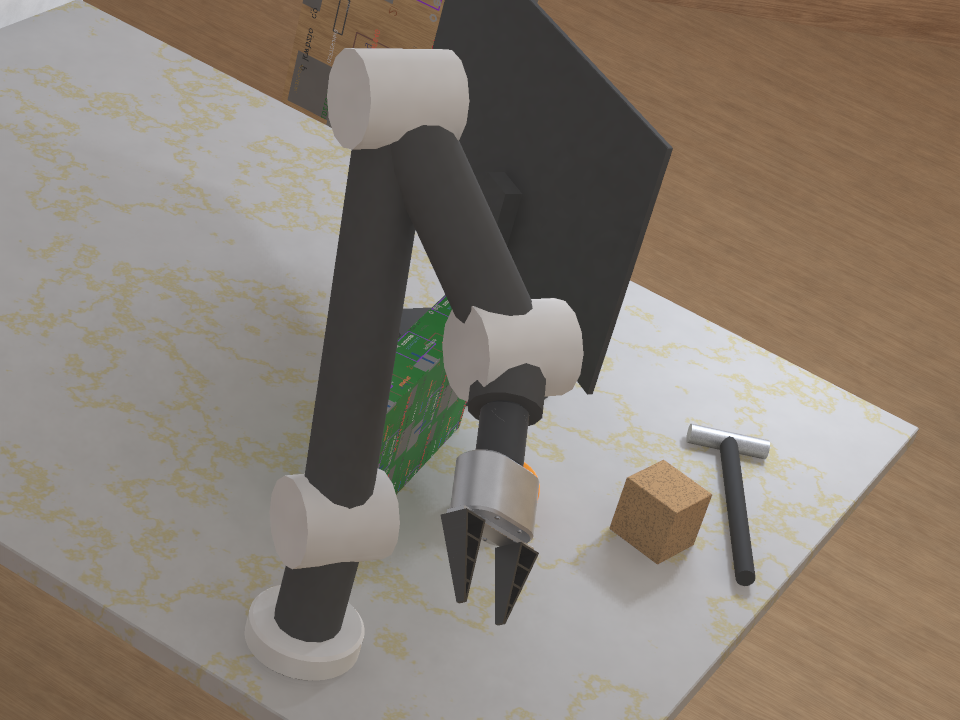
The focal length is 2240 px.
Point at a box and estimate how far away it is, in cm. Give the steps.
Pixel: (660, 511)
Edges: (624, 486), (696, 537)
Size in pixels = sqrt((696 - 624)^2 + (537 - 486)^2) = 88 px
Actual size: about 11.7 cm
Depth = focal length * actual size / size in pixels = 2240 * 11.7 / 88 = 297.8 cm
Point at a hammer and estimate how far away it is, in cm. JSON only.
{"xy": [734, 488], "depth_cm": 292.5}
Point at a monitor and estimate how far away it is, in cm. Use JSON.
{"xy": [554, 162], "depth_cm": 283.6}
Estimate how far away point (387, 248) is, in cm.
224.7
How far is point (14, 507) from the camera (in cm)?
258.0
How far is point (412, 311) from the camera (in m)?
3.124
